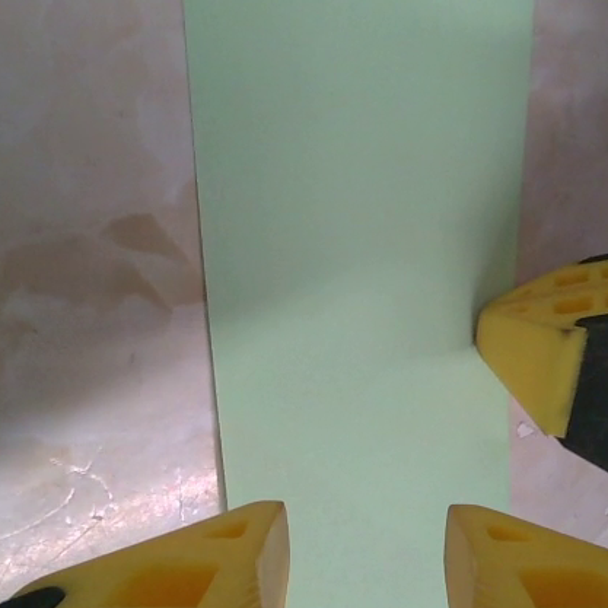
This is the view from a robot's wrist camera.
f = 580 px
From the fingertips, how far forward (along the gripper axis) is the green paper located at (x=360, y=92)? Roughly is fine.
8 cm.

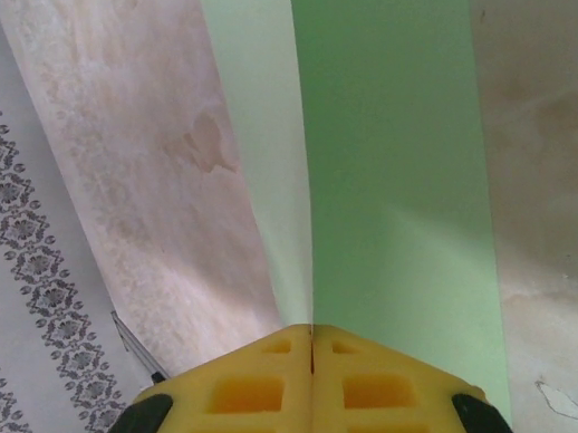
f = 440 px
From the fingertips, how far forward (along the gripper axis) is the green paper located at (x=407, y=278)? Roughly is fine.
3 cm.

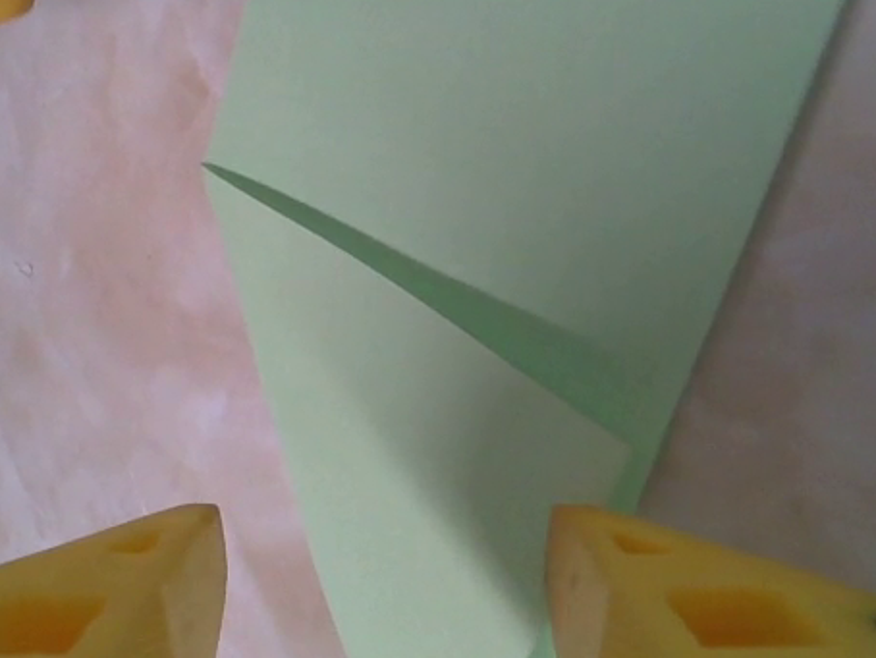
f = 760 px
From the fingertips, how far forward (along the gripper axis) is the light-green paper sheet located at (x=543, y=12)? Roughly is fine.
5 cm.

